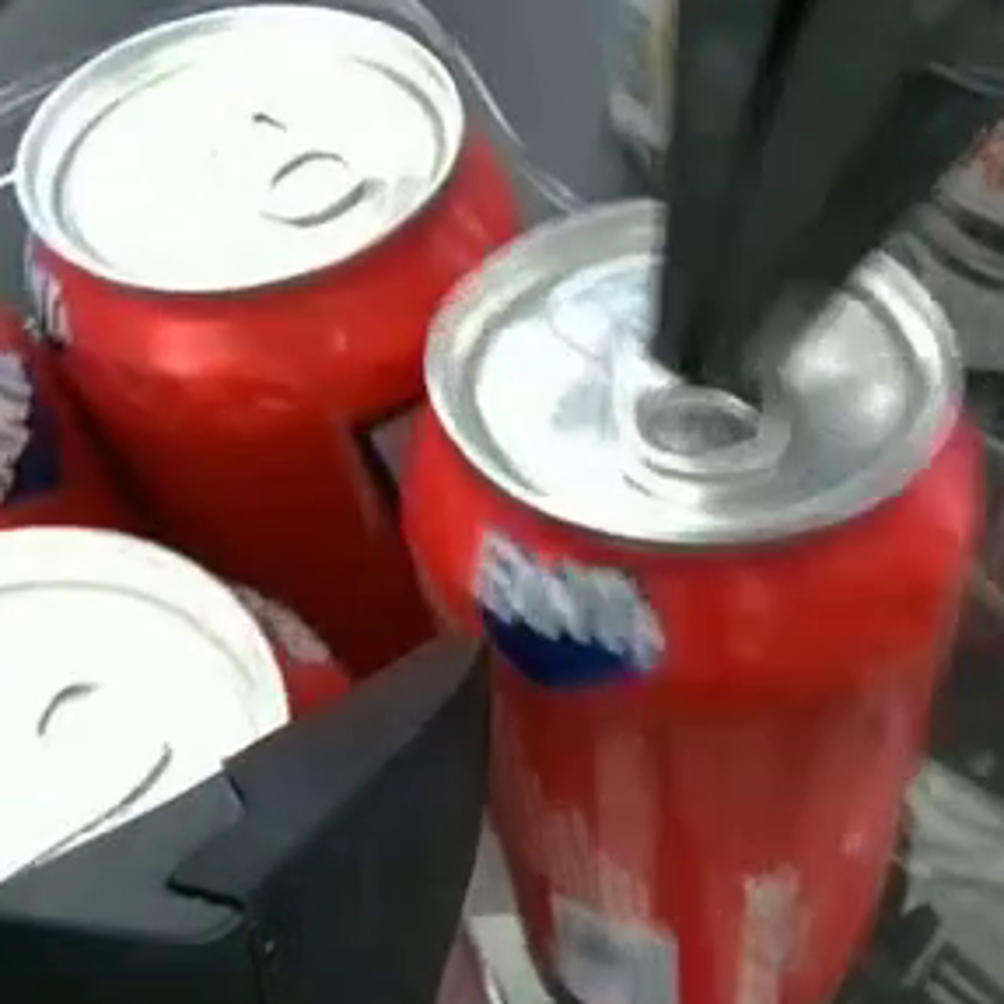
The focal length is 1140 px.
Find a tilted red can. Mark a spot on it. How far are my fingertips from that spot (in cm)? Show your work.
Where the fingertips would meet: pixel (767, 693), depth ≈ 11.0 cm
Tilted red can: pixel (704, 603), depth ≈ 10.2 cm
Forward = object depth − fingertip depth = 10.2 − 11.0 = -0.8 cm
Right of the fingertips ≈ -0.6 cm
Down from the fingertips ≈ -0.9 cm
Total distance = √(forward² + right² + down²) = √((-0.8)² + (-0.6)² + (-0.9)²) = 1.3 cm
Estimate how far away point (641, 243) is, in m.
0.12
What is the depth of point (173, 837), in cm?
6.6
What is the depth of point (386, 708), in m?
0.09
